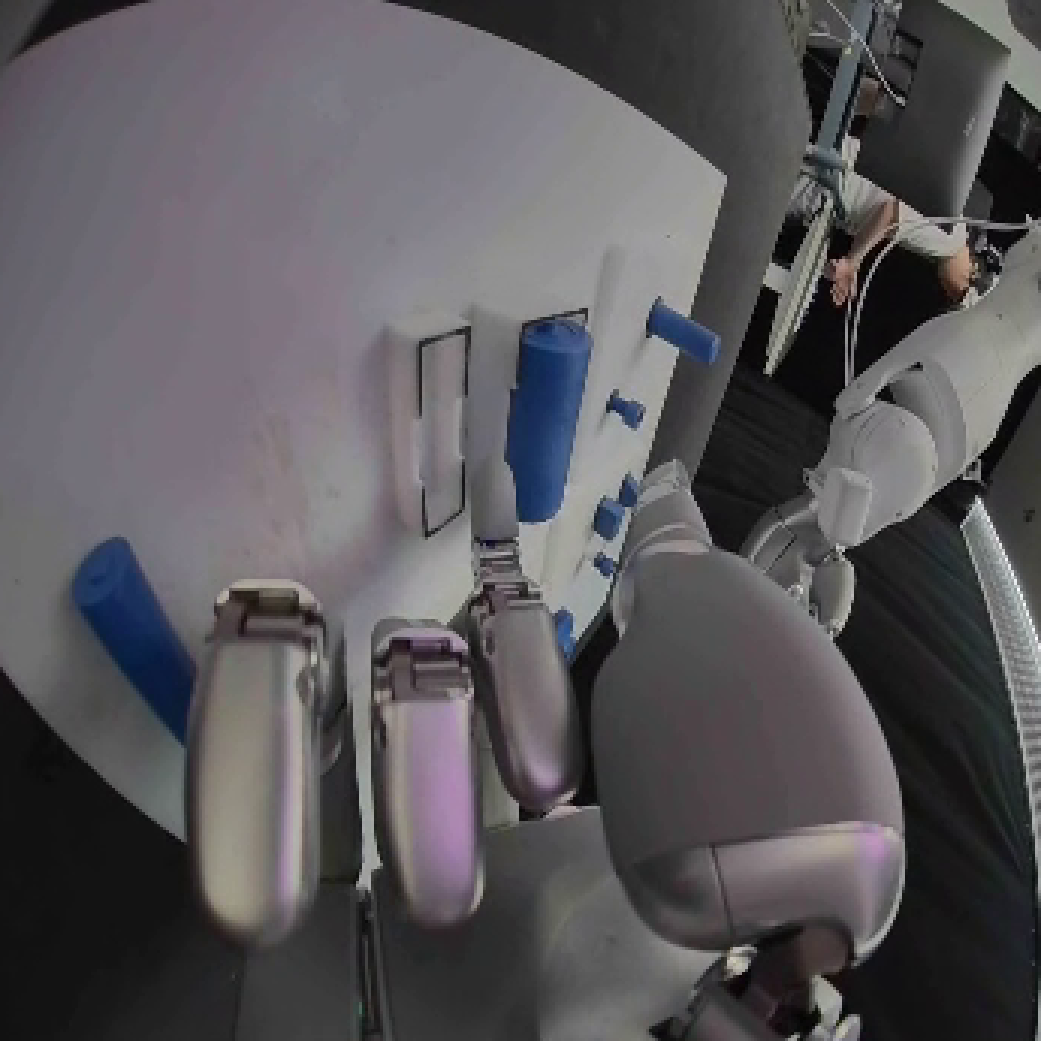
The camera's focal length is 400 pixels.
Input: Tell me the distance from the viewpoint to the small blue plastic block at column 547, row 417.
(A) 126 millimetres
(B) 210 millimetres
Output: (A)
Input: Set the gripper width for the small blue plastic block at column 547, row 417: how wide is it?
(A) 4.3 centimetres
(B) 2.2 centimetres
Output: (B)
